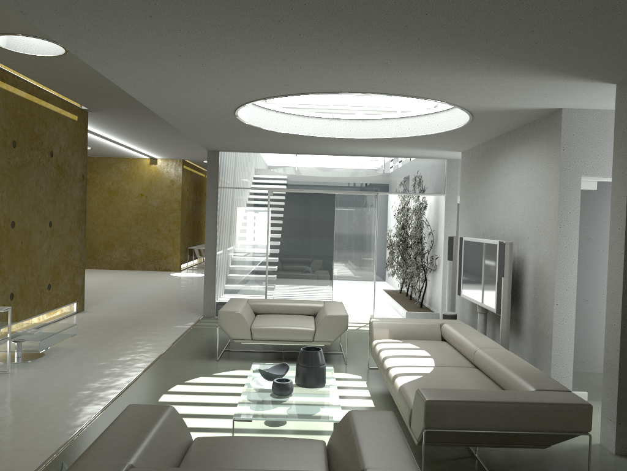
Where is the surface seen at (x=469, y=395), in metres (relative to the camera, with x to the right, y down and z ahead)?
(0.95, 0.98, 3.32)

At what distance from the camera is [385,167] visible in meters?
8.85

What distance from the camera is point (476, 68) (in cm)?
376

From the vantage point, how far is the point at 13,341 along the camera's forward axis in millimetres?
5990

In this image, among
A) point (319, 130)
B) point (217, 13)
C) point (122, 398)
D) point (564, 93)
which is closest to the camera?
point (217, 13)

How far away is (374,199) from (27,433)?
610cm

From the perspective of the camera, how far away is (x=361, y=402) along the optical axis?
16.1ft

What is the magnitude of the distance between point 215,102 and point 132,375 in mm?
2834

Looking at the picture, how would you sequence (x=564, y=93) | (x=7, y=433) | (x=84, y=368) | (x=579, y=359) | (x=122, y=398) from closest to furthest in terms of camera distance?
1. (x=7, y=433)
2. (x=564, y=93)
3. (x=122, y=398)
4. (x=579, y=359)
5. (x=84, y=368)

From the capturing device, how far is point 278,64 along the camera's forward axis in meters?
3.79

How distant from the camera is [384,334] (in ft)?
18.6

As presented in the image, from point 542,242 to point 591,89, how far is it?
5.14 ft

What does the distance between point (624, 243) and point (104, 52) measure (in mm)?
3853

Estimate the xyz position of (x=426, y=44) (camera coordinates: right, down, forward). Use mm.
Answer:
(683, -1153, 3284)

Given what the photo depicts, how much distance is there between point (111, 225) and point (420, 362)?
1322 centimetres

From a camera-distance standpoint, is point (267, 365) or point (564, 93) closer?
point (564, 93)

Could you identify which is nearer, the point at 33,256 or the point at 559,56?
the point at 559,56

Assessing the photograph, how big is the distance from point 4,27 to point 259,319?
395 cm

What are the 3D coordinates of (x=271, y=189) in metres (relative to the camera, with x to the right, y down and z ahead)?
(-0.68, -0.75, 8.78)

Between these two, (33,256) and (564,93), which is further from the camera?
(33,256)

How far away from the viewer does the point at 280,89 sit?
14.9 ft

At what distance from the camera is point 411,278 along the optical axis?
379 inches

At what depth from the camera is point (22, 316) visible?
7072 millimetres
